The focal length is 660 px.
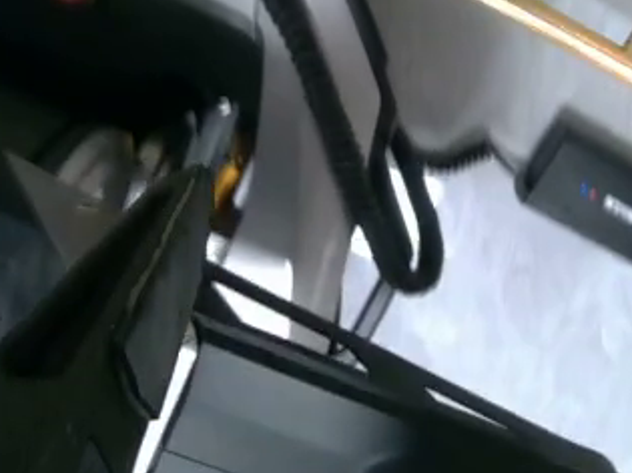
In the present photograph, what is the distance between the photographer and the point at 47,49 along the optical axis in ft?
1.630

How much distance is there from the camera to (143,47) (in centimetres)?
48.4

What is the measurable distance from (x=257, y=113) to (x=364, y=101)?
0.078 m

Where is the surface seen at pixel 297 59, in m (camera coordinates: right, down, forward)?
(-0.011, -0.122, 0.450)

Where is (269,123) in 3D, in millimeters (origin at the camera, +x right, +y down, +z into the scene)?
(-31, -82, 481)

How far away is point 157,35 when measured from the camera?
47.8cm

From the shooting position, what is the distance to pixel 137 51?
486 millimetres

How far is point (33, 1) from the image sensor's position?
1.575ft

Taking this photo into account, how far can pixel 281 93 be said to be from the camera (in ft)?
1.550

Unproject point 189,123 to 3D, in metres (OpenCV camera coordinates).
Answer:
(-0.093, -0.086, 0.510)

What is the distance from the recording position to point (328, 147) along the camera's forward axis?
1.544ft

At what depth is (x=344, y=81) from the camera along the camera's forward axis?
462 millimetres

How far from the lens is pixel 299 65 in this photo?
451 mm
